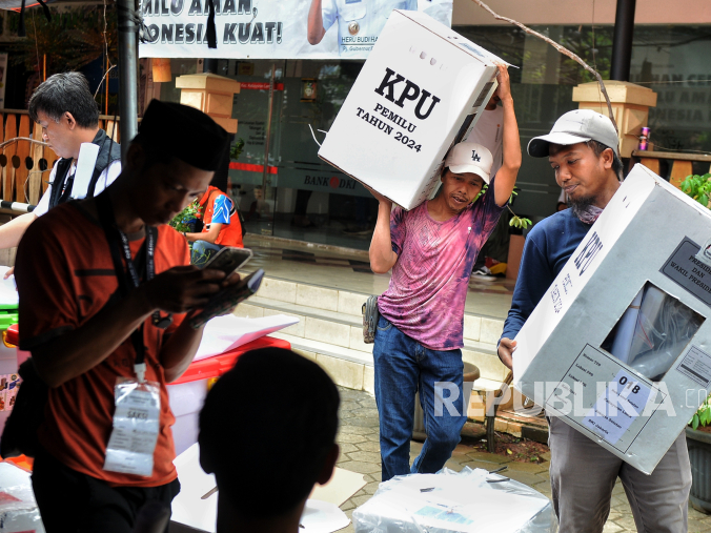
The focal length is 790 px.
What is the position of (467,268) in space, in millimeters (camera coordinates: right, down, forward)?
(509, 10, 3594)

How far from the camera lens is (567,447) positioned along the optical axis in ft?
8.90

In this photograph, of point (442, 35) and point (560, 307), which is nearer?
point (560, 307)

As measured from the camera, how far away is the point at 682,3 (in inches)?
320

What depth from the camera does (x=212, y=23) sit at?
267 cm

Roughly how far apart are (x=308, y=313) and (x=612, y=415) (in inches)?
207

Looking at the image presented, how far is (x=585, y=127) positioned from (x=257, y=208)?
9.32 m

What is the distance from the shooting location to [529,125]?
31.6 feet

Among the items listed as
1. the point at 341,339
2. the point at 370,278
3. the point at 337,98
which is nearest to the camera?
the point at 341,339

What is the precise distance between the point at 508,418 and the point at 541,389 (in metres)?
3.50

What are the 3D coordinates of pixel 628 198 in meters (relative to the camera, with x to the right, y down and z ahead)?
(0.84, -0.21, 2.41)

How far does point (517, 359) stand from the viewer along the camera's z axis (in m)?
2.71

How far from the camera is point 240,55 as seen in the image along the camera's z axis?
6938 millimetres

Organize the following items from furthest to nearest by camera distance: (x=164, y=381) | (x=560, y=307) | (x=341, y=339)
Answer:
1. (x=341, y=339)
2. (x=560, y=307)
3. (x=164, y=381)

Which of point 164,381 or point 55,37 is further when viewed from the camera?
point 55,37

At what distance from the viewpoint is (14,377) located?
3.79m

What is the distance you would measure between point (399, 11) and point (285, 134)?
839 centimetres

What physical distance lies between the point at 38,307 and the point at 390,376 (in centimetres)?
201

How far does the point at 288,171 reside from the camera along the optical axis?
1148 centimetres

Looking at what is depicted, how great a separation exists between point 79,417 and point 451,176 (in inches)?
81.1

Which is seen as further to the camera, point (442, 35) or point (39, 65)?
point (39, 65)

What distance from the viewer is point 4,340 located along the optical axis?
3.64 m

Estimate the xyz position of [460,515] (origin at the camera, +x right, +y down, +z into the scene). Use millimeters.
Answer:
(341, 813, 2587)
